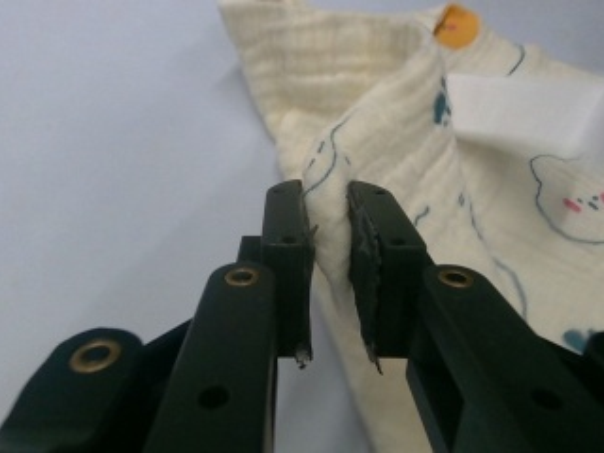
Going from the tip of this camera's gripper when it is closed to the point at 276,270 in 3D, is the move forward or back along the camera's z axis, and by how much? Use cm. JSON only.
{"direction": "back", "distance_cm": 2.8}

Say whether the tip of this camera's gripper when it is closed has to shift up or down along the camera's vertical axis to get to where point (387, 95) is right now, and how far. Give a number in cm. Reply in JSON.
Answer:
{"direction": "up", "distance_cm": 5.1}

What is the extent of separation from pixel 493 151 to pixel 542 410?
0.157m

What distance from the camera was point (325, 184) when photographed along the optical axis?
0.410ft

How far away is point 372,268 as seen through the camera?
0.088 meters

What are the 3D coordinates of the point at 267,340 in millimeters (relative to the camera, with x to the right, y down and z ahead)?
(-5, 17, 61)

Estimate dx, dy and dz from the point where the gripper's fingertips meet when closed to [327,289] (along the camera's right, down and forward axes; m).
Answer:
(0.000, 0.021, 0.037)

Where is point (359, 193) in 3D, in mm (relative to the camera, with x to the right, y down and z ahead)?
(15, -9, 110)

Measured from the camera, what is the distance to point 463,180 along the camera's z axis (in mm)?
173

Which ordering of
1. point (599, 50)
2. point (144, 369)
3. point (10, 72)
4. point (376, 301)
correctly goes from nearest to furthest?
point (144, 369)
point (376, 301)
point (10, 72)
point (599, 50)

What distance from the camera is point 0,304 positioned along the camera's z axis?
0.149m

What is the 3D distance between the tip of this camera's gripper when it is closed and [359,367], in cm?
5.9

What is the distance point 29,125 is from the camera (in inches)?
7.13

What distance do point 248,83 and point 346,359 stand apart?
0.421 ft

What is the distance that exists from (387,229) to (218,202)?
0.099m

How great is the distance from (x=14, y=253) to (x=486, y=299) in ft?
0.549

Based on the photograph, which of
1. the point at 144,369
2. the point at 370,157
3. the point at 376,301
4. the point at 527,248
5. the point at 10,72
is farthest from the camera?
the point at 10,72

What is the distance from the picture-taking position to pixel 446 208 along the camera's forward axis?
16.4cm

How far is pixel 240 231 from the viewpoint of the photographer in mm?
167

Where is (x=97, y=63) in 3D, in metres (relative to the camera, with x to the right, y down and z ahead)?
(-0.100, -0.080, 0.198)

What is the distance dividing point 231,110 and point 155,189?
0.052 metres

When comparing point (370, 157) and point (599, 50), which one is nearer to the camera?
point (370, 157)

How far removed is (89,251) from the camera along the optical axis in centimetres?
15.9

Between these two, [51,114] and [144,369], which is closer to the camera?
[144,369]

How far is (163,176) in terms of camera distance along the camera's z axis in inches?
6.89

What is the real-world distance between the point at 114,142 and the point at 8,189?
0.046 m
